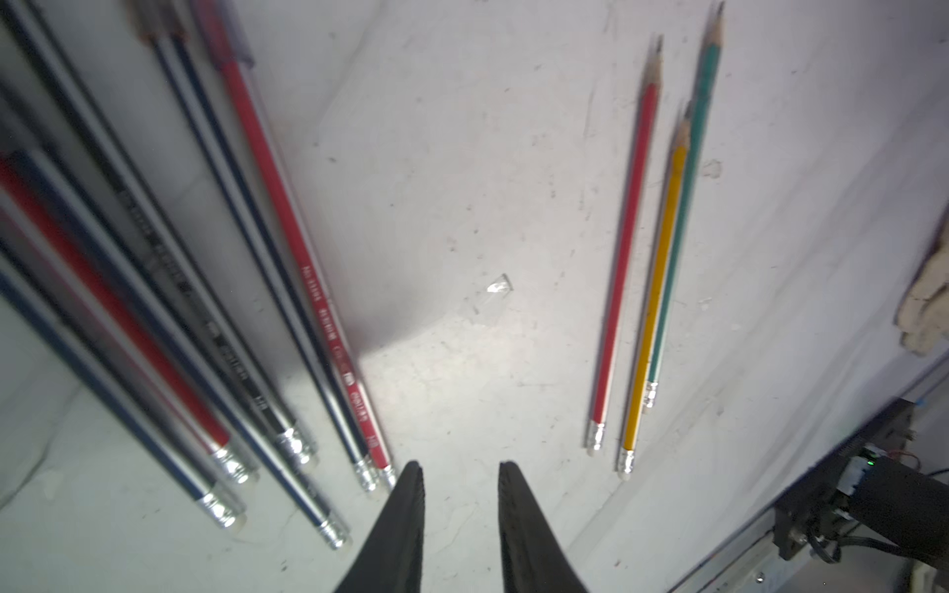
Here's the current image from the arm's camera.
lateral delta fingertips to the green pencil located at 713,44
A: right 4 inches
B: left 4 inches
A
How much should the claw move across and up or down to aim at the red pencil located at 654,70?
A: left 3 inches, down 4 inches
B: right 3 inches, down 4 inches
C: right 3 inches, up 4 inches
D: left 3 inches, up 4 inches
C
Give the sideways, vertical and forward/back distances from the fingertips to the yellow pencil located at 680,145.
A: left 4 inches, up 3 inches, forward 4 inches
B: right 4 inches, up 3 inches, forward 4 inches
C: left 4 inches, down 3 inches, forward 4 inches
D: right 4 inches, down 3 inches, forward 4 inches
B
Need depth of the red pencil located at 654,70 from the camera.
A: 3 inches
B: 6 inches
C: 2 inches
B
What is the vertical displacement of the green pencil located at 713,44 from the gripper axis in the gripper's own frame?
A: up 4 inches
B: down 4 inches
A
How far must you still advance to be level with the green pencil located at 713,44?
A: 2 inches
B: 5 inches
B
